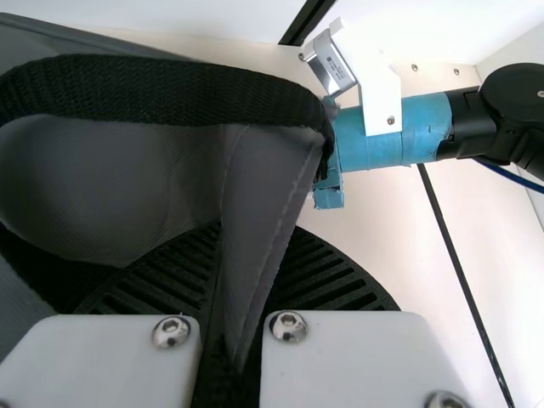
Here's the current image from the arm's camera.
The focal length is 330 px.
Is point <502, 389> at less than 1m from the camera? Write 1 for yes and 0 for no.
1

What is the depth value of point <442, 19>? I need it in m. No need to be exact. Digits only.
0.52

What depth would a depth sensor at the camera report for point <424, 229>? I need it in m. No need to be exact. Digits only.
0.49

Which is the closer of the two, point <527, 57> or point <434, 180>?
point <434, 180>

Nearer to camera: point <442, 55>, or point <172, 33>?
point <172, 33>

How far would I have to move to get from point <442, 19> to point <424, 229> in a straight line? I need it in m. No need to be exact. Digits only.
0.33

